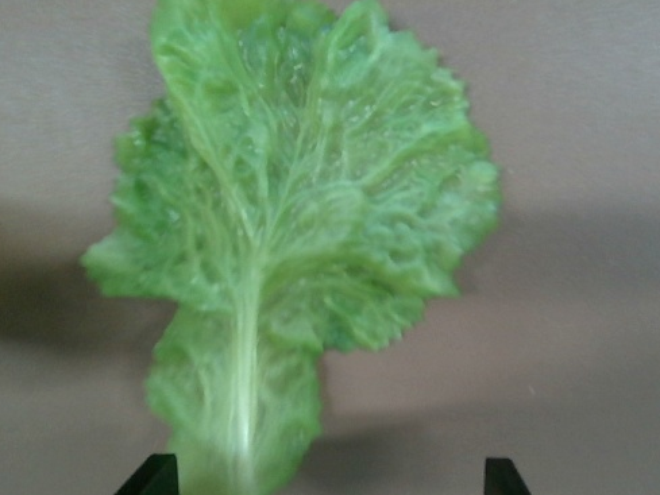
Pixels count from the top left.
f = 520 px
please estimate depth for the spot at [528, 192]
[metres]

0.167

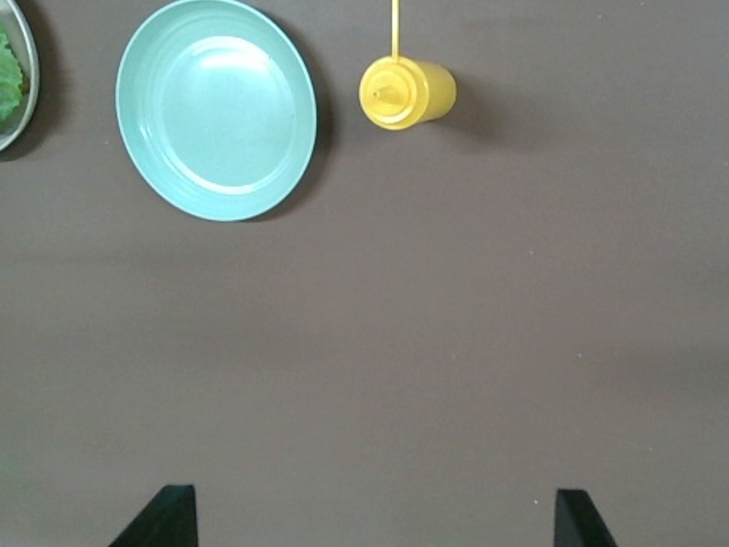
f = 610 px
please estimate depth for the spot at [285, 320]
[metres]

0.640

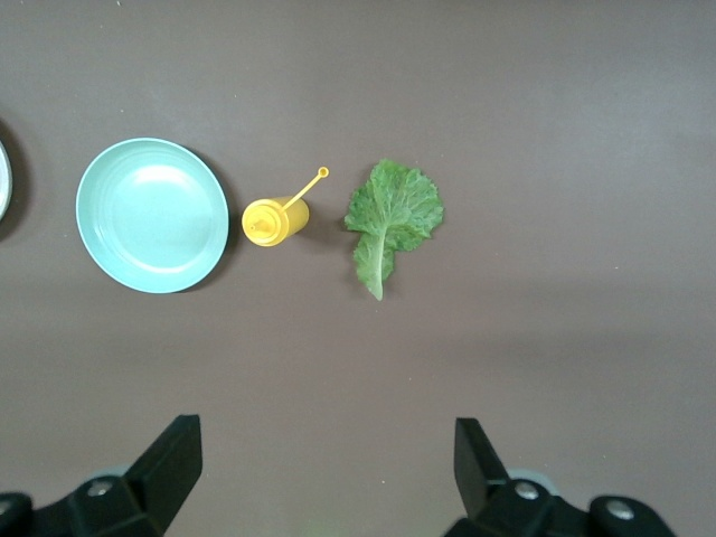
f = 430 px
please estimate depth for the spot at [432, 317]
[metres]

0.592

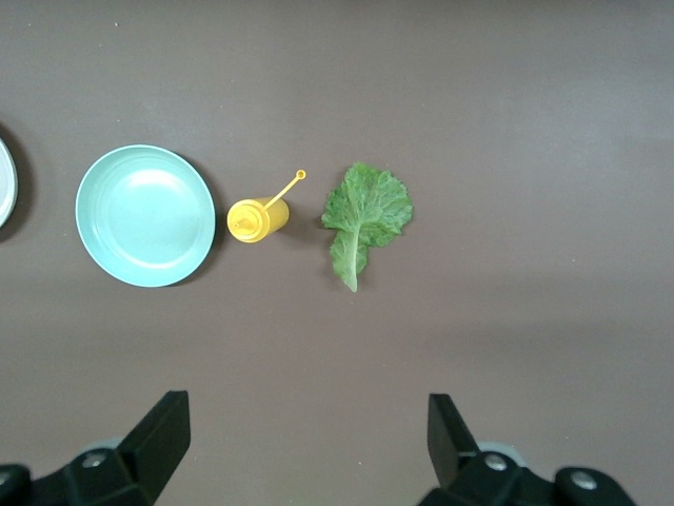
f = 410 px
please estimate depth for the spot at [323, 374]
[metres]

0.623

